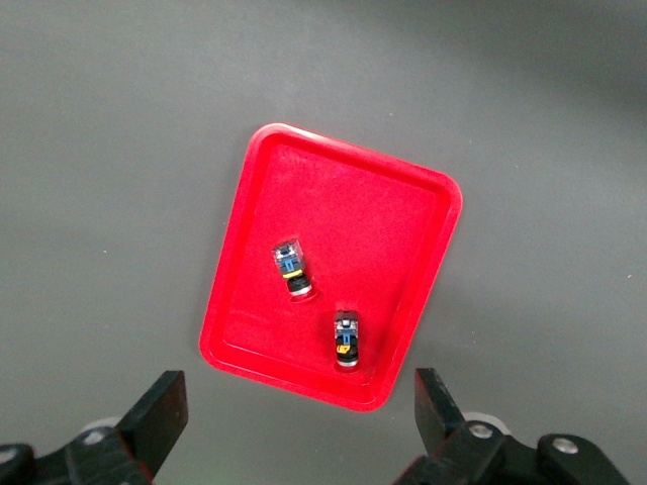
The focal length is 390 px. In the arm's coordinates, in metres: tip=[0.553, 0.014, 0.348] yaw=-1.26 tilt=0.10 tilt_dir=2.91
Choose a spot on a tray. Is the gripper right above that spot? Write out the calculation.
Tray: pixel (354, 212)
Where the gripper would land: (333, 246)
Offset right in the image ≈ 0.028 m
Offset up in the image ≈ 0.044 m
Image right, in the arm's axes = (cos(yaw), sin(yaw)) = (cos(-1.26), sin(-1.26)) = (0.306, -0.952)
Image up, in the arm's axes = (-sin(yaw), cos(yaw)) = (0.952, 0.306)
Move = offset right × image right + offset up × image up = 0.028 × (0.306, -0.952) + 0.044 × (0.952, 0.306) = (0.050, -0.013) m
Goal = tip + move = (0.553, 0.014) + (0.050, -0.013) = (0.603, 0.001) m
Distance to move = √(0.050² + (-0.013)²) = 0.052 m
Lined up (within 0.02 m)? 0.052 ≥ 0.02, so no
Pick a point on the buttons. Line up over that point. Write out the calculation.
Buttons: pixel (291, 271)
Where the gripper would land: (333, 246)
Offset right in the image ≈ -0.049 m
Offset up in the image ≈ -0.023 m
Image right, in the arm's axes = (cos(yaw), sin(yaw)) = (cos(-1.26), sin(-1.26)) = (0.306, -0.952)
Image up, in the arm's axes = (-sin(yaw), cos(yaw)) = (0.952, 0.306)
Move = offset right × image right + offset up × image up = -0.049 × (0.306, -0.952) + (-0.023) × (0.952, 0.306) = (-0.037, 0.040) m
Goal = tip + move = (0.553, 0.014) + (-0.037, 0.040) = (0.516, 0.054) m
Distance to move = √((-0.037)² + 0.040²) = 0.054 m
Lined up before the move (within 0.02 m)? 0.054 ≥ 0.02, so no
